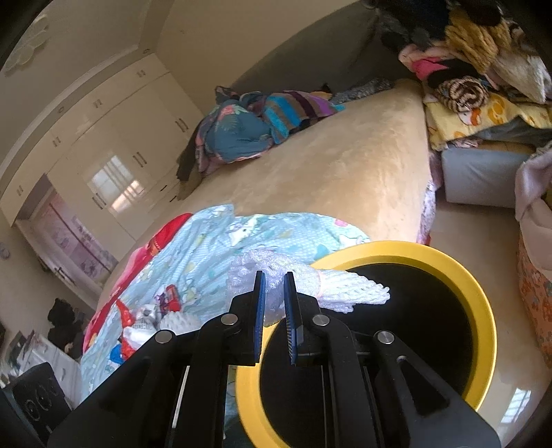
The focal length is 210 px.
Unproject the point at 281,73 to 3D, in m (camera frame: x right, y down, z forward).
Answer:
(0.056, -1.231, 1.383)

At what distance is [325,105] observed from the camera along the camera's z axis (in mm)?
926

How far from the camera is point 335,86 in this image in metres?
1.175

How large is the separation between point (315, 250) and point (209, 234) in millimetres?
310

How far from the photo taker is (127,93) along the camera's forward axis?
203.6 centimetres

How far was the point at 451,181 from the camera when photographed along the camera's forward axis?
0.574 metres

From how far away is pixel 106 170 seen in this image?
6.810ft

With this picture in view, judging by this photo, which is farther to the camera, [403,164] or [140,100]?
[140,100]

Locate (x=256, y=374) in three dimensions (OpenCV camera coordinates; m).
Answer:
(-0.021, 0.171, 0.201)

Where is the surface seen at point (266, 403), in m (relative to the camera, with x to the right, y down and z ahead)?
(-0.008, 0.199, 0.176)

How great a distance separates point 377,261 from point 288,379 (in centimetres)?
17.6

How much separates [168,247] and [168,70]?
3239mm

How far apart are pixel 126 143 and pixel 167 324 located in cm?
290.5

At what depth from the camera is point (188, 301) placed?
420mm

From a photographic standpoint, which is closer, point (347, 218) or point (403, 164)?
point (347, 218)

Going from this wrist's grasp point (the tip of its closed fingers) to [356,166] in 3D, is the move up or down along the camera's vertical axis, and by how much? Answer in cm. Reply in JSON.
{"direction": "up", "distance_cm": 17.4}

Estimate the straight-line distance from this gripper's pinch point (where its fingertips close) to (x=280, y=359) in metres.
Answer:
0.153

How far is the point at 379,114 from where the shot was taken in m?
0.611

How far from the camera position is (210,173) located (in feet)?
5.486

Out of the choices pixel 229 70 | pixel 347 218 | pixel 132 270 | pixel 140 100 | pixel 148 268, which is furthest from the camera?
pixel 140 100

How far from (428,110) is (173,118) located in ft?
10.179

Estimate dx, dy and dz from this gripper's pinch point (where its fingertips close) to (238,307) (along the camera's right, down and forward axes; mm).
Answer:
(-18, 0, -39)

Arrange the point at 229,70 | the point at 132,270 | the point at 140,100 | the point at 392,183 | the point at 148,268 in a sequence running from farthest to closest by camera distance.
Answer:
the point at 140,100 → the point at 229,70 → the point at 132,270 → the point at 148,268 → the point at 392,183

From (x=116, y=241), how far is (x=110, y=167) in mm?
995

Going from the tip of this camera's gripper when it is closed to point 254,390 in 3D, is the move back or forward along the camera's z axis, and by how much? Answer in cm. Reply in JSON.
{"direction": "forward", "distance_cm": 5.3}

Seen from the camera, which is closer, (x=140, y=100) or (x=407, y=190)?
(x=407, y=190)

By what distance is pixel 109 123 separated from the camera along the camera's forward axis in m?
1.978
